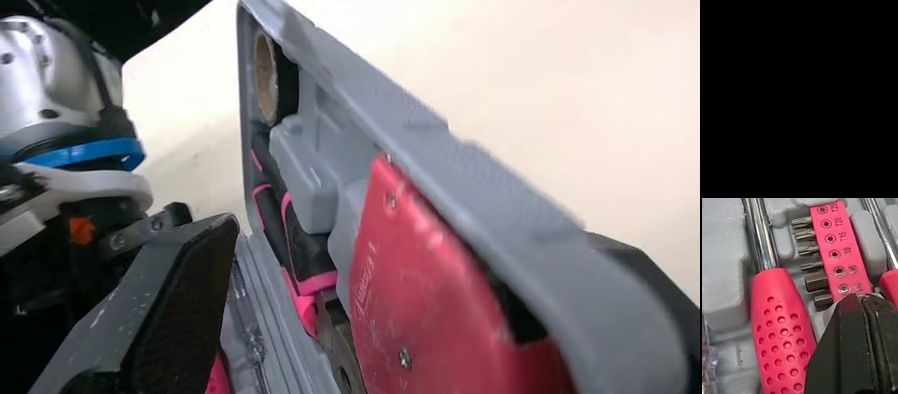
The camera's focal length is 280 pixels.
In this image, the depth of the spot at 789,327 is roughly 96mm.
From the viewpoint of this photo, the pink plastic bit strip located at 831,251 is 107mm away.
distance from the pink plastic bit strip located at 831,251 to the spot at 734,383 is roughly 58mm
Looking through the camera, the spot at 746,325 is about 106mm away.
The estimated depth of the spot at 797,198 from the camera is 115mm.
Going straight from the spot at 790,286 to the spot at 797,198 covers 40mm.
Measured in 3D, the distance from the spot at 789,327 to the spot at 746,325 is 19mm.
